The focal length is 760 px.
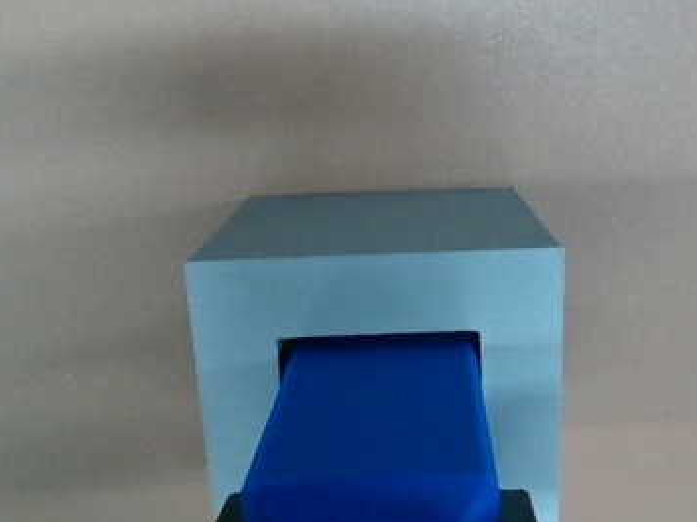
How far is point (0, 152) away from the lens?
26.3 centimetres

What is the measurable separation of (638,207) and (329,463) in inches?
6.37

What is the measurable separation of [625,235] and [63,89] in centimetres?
19.4

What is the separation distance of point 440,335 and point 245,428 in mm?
54

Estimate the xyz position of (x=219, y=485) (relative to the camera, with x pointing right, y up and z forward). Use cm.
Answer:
(-3.2, -5.8, 20.0)

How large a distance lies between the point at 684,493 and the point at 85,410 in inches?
8.91

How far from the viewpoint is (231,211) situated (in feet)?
0.863

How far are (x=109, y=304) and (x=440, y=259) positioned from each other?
0.142 m

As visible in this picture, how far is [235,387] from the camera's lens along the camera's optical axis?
192 millimetres

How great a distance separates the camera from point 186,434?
286 millimetres

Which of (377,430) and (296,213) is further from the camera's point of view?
(296,213)

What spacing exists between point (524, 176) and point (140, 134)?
129mm

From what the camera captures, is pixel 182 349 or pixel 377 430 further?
pixel 182 349

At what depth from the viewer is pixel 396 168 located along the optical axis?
0.255m

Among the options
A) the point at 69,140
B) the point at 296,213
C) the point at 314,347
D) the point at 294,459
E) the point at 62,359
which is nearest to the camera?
the point at 294,459

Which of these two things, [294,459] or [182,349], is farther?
[182,349]

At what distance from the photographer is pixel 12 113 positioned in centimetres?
25.9

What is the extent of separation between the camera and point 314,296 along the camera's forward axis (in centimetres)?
18.4

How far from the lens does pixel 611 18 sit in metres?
0.238

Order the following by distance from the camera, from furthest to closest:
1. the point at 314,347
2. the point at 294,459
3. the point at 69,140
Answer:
the point at 69,140, the point at 314,347, the point at 294,459

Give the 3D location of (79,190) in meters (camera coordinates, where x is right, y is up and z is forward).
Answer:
(-0.089, 0.024, 0.264)

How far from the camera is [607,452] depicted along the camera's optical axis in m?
0.278

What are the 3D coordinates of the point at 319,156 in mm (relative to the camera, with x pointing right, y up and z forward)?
(-9, 35, 256)
